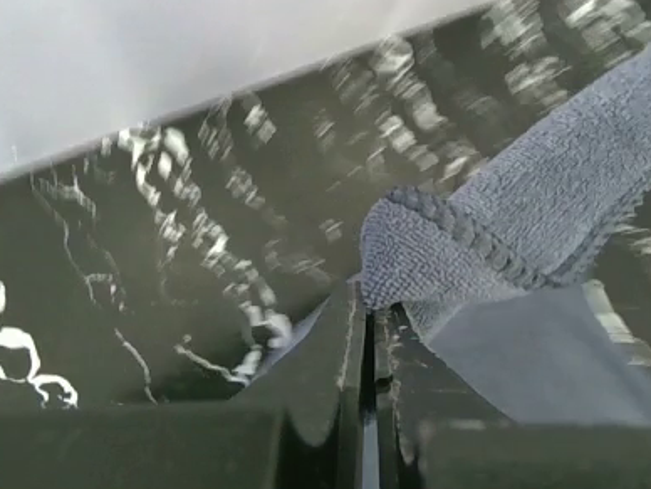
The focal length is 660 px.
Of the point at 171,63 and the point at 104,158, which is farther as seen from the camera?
the point at 104,158

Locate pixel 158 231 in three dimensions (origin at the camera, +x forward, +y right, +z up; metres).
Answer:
(0.451, -0.111, 0.009)

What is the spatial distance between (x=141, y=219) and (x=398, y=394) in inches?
15.38

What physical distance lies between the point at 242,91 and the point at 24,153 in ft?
0.519

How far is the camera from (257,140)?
49.2cm

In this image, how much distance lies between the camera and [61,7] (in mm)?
345

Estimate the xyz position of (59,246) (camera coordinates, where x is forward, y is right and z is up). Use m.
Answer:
(0.436, -0.170, -0.001)

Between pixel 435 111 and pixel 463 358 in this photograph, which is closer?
pixel 463 358

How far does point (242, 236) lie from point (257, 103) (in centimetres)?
11.1

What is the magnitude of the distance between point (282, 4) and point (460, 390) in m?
0.397

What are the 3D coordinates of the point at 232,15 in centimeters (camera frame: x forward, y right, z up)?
(42.2, -5.9, 14.7)

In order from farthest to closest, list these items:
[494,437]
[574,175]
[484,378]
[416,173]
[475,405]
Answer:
[416,173] → [484,378] → [574,175] → [475,405] → [494,437]

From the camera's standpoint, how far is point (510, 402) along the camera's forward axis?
0.448 metres

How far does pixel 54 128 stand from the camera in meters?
0.433

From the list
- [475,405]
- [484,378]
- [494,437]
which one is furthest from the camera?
[484,378]

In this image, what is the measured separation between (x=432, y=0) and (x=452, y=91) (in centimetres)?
7.7

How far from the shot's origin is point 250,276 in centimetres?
45.0

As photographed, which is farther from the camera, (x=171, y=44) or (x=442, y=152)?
(x=442, y=152)

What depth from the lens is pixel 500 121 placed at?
539mm

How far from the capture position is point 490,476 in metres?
0.033

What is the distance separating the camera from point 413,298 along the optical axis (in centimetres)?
13.1

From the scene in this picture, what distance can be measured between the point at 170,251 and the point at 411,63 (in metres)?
0.256

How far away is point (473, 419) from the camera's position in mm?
78
